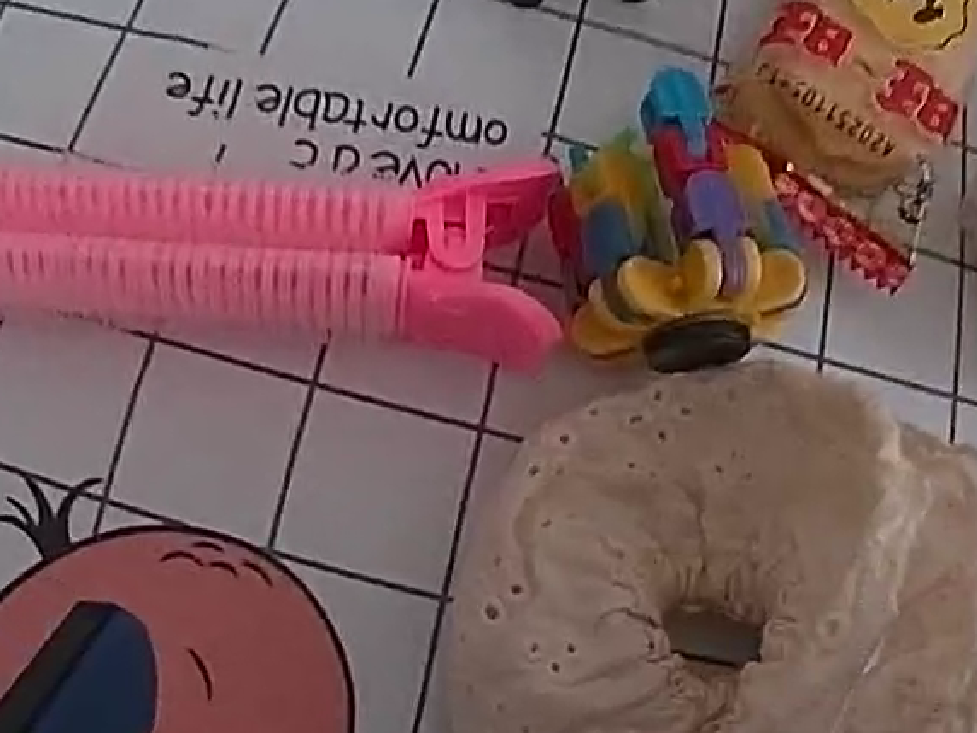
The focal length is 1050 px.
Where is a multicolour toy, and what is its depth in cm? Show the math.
Pixel: (673, 238)
Edges: (559, 236), (777, 185)
Span in the image = √((777 - 559)² + (236 - 185)²) = 224 px
Physical span ≈ 3.9 cm
Depth = focal length × physical span / span in the image = 1050 × 3.9 / 224 = 18.3 cm
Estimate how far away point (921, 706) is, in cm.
13.2
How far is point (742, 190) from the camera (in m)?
0.177
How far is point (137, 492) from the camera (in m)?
0.162
